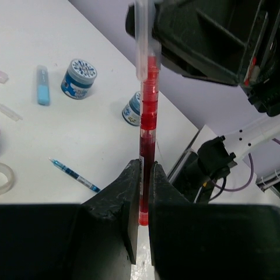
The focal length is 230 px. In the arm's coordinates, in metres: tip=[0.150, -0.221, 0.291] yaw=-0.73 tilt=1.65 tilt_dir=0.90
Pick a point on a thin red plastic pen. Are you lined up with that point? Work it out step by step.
Thin red plastic pen: pixel (148, 111)
Where the gripper would land if lowered straight down: (145, 167)
Gap right in the image ~ -0.021 m
Gap up in the image ~ 0.005 m
Image right, in the arm's axes = (cos(yaw), sin(yaw)) = (cos(-0.73), sin(-0.73)) = (0.745, -0.667)
Image up, in the arm's axes = (-sin(yaw), cos(yaw)) = (0.667, 0.745)
Move = gap right * image right + gap up * image up = -0.021 * (0.745, -0.667) + 0.005 * (0.667, 0.745) = (-0.012, 0.018) m
New position = tip + move = (0.150, -0.221) + (-0.012, 0.018) = (0.138, -0.203) m
Distance to move = sqrt((-0.012)**2 + 0.018**2) = 0.022 m
Lined up (within 0.02 m)? 0.022 >= 0.02, so no
